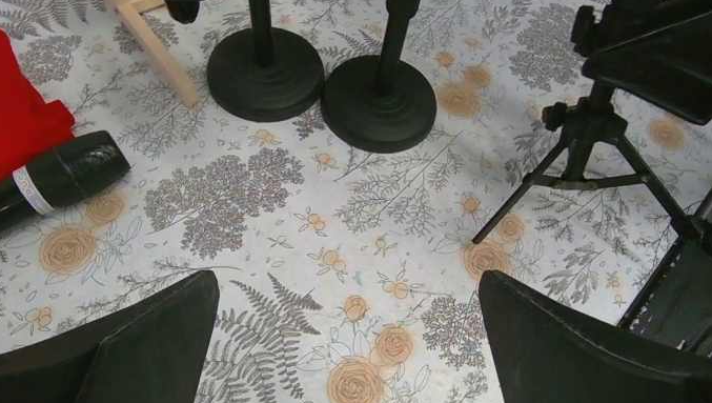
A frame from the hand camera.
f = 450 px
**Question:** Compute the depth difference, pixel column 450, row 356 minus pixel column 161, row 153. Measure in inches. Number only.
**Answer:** -2.2

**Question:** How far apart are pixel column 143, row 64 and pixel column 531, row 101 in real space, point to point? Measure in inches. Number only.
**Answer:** 15.1

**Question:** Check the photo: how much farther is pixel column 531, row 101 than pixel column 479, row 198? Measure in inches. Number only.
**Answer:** 2.5

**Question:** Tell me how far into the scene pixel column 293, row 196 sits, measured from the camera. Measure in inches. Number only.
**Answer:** 14.9

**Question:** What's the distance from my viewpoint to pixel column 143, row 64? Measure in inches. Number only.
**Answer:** 17.0

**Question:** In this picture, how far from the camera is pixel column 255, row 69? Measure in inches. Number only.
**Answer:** 16.4

